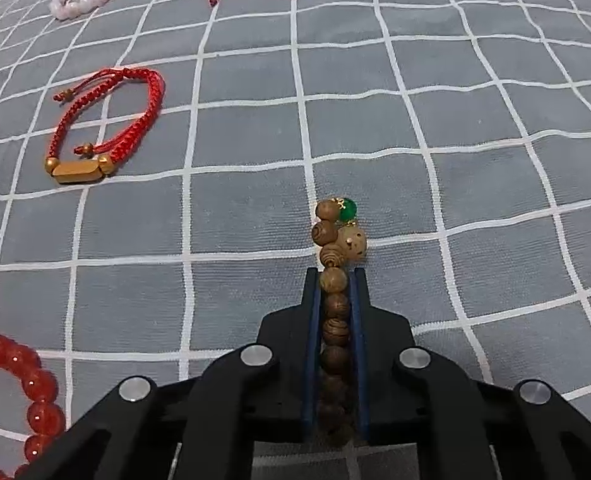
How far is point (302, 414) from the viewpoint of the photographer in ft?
0.217

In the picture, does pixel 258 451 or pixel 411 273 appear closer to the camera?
pixel 258 451

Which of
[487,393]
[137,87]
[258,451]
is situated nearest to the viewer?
[487,393]

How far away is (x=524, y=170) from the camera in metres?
0.141

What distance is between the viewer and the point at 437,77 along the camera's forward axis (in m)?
0.167

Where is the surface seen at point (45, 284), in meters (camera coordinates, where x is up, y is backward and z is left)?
(-0.022, -0.137, 0.104)

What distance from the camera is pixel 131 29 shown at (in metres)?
0.204

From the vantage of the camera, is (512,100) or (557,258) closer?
(557,258)

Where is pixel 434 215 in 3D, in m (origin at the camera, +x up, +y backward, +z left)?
(0.009, -0.140, -0.052)

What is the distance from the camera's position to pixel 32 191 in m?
0.155

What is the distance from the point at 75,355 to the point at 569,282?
7.31 inches

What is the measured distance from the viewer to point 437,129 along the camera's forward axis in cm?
15.5

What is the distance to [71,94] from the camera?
0.580 ft

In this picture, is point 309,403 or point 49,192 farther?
point 49,192

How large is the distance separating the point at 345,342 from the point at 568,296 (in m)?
0.087

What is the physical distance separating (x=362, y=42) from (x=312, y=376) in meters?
0.170

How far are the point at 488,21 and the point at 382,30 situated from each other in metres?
0.068

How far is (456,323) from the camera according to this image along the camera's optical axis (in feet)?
0.399

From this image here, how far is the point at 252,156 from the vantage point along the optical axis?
0.156 m

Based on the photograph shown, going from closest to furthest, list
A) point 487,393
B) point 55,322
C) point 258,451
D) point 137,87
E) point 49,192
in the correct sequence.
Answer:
point 487,393, point 258,451, point 55,322, point 49,192, point 137,87

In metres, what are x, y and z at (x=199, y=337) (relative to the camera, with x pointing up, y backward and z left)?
(-0.033, -0.126, 0.032)

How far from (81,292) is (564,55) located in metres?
0.271

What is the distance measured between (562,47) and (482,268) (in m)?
0.156
